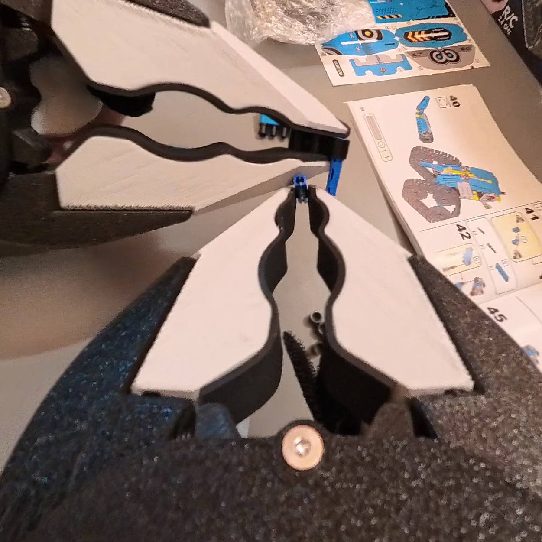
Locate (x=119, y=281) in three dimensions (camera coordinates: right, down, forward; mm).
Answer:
(-89, 3, 223)

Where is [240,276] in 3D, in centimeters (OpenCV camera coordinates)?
(-0.7, 0.0, 9.1)

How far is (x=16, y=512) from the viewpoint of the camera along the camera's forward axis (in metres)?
0.057

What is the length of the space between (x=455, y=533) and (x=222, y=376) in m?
0.042

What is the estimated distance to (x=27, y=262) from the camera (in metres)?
0.223

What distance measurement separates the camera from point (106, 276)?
0.224 metres

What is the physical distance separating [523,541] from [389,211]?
225 mm

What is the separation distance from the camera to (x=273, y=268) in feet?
0.336

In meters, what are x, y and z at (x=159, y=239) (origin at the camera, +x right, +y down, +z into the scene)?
(-0.070, -0.023, 0.232)

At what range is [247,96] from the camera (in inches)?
4.43

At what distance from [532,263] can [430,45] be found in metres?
0.229

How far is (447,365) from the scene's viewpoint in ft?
0.220

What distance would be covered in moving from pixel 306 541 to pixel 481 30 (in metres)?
0.442

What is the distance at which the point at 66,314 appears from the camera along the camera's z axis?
0.217 metres

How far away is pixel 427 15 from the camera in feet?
1.022

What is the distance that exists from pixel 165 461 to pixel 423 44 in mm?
383

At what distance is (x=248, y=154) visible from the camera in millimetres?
126
